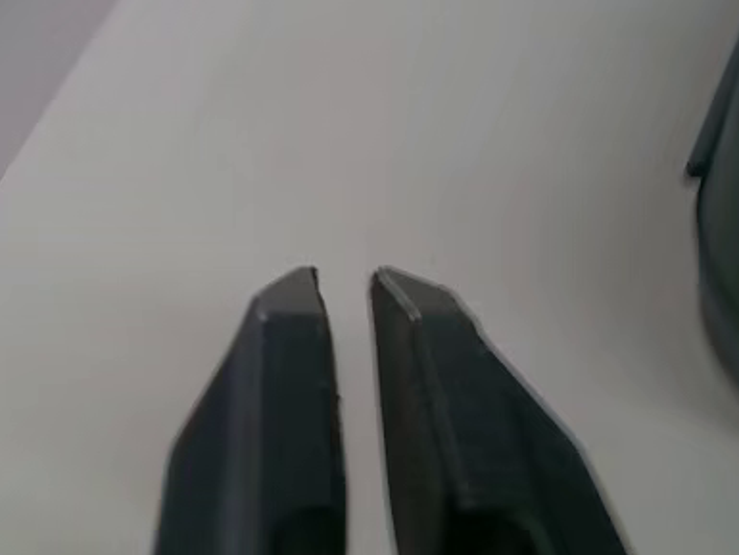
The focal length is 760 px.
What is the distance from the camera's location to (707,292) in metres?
0.12

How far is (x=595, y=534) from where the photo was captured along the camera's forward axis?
0.07 m

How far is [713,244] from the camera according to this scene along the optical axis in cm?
12.1

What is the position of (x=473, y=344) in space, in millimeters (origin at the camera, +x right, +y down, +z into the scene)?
(10, 7, 77)

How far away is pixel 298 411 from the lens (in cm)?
6.7

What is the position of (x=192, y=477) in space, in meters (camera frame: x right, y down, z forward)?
(-0.015, 0.017, 0.065)

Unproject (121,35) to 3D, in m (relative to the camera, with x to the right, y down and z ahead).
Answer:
(-0.075, -0.073, 0.221)

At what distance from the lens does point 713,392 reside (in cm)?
12.2

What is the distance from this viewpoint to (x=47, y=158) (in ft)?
0.66

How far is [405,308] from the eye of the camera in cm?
8.1

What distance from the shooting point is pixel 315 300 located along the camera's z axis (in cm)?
8.3

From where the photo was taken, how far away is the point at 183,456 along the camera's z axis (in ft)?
0.22
